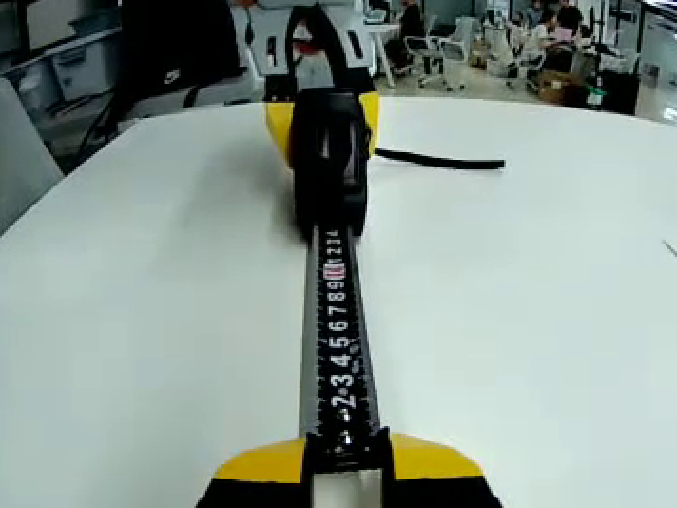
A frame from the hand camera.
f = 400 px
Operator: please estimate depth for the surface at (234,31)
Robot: 1062 mm
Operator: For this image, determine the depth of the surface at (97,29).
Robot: 1123 mm
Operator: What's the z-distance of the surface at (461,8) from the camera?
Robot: 5015 mm
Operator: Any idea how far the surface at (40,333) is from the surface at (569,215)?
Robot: 370 mm
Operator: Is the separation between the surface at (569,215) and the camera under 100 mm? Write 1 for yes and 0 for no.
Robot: 0
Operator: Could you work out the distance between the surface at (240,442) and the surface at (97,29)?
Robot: 1585 mm
